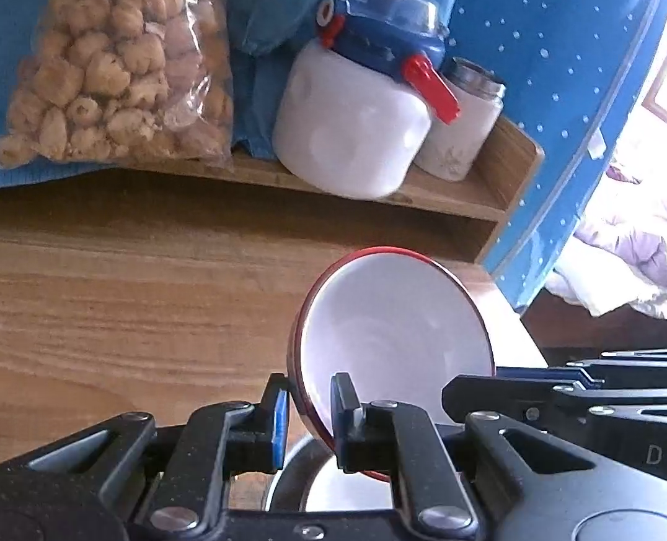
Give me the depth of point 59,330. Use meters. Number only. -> 0.25
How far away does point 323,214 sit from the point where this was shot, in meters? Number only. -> 0.45
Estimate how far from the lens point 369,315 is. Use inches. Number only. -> 7
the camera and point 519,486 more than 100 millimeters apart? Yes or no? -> No
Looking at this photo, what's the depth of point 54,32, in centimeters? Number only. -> 22
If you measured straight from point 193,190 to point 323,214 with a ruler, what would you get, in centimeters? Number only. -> 13
